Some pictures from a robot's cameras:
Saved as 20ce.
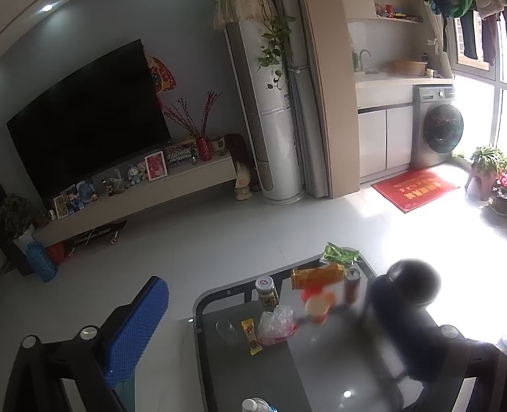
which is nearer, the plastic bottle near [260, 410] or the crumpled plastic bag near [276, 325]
the plastic bottle

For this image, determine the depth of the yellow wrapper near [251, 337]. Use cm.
~71.7 cm

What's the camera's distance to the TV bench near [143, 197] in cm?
~206.4 cm

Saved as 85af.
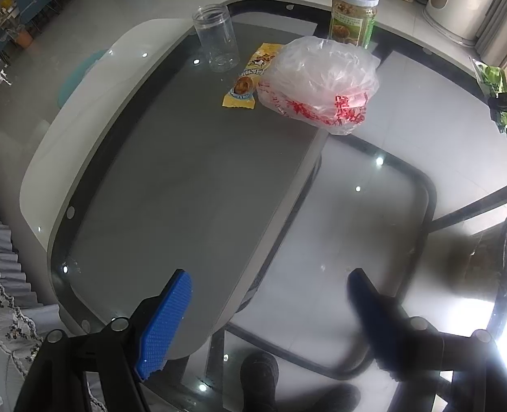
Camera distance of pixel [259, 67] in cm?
~30.0 cm

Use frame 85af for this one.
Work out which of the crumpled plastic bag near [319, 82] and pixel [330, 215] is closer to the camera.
the crumpled plastic bag near [319, 82]

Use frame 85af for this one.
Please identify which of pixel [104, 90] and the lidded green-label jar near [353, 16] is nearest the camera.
the lidded green-label jar near [353, 16]

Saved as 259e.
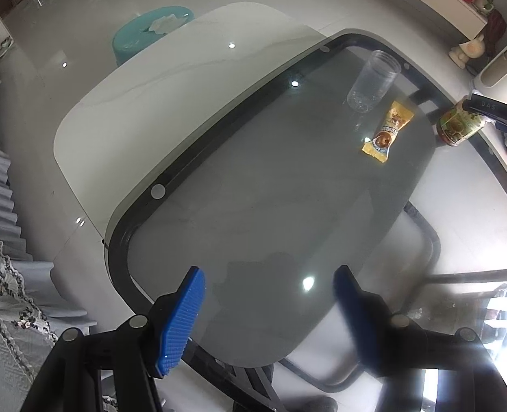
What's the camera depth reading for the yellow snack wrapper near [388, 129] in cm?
~31.7 cm

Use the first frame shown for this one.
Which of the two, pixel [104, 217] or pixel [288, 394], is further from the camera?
pixel [104, 217]

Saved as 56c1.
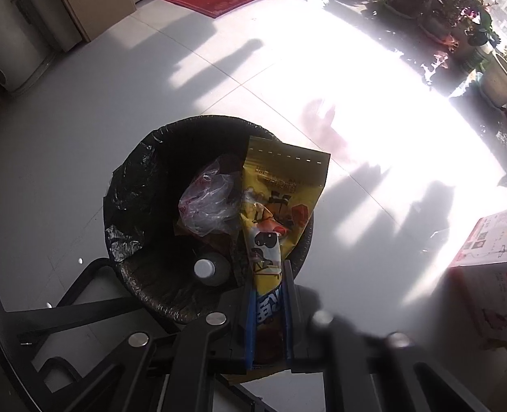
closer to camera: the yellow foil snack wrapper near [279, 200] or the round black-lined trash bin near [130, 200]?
the yellow foil snack wrapper

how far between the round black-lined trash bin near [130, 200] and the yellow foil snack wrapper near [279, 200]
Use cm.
~25.9 cm

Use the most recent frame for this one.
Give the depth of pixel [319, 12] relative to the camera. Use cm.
~81.3 cm

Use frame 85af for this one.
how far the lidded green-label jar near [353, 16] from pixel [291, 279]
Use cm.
~62.8 cm

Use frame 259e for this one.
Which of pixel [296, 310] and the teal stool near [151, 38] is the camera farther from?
the teal stool near [151, 38]

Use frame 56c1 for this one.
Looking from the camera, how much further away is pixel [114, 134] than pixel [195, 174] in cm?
~27.5 cm

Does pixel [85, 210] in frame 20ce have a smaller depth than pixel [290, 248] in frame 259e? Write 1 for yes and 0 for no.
0

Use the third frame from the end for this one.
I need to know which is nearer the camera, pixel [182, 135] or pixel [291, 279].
pixel [182, 135]

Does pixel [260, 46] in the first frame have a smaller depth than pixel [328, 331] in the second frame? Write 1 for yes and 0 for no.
0

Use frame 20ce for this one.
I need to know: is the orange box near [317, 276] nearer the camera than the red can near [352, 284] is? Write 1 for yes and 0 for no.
0

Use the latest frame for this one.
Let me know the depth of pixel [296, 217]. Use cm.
~11.8 cm

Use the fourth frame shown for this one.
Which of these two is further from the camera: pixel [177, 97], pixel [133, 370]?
pixel [177, 97]

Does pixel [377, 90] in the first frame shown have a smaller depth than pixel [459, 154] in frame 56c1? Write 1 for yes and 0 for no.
0

